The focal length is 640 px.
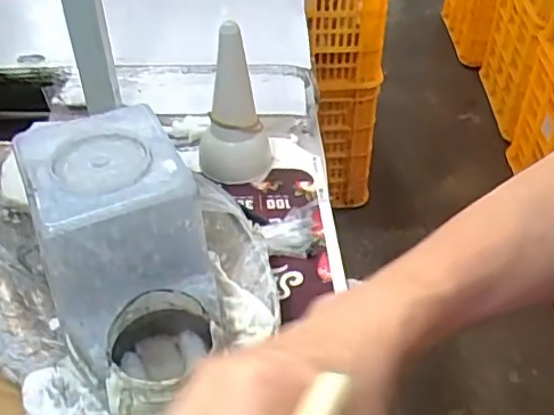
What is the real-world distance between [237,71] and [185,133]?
10.6 centimetres

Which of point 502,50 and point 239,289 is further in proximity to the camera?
point 502,50

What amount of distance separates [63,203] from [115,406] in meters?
0.123

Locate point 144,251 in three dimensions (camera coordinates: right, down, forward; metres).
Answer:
(-0.084, 0.028, 0.403)

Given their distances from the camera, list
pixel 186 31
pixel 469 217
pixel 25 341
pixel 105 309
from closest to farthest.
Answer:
1. pixel 469 217
2. pixel 105 309
3. pixel 25 341
4. pixel 186 31

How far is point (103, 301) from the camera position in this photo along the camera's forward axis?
16.03 inches

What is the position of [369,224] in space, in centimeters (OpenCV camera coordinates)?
(26.2, 4.6, 180.8)

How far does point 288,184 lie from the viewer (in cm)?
60.8

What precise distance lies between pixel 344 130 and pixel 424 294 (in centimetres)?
127.0

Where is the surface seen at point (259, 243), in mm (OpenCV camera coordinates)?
(-14, 28, 506)

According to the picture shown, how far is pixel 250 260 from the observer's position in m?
0.485

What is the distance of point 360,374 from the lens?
9.36 inches

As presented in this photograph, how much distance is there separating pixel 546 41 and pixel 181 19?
0.967 m

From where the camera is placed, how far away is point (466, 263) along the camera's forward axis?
31.8cm

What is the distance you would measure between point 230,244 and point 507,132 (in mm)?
1608

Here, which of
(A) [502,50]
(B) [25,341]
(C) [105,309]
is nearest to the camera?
(C) [105,309]

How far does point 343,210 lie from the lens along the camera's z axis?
1740mm

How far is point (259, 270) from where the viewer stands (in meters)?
0.485

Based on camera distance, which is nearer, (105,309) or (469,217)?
(469,217)

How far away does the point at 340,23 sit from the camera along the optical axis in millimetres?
1322

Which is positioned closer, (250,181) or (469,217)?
(469,217)

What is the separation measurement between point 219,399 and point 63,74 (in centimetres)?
64.1

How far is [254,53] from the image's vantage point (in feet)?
3.565
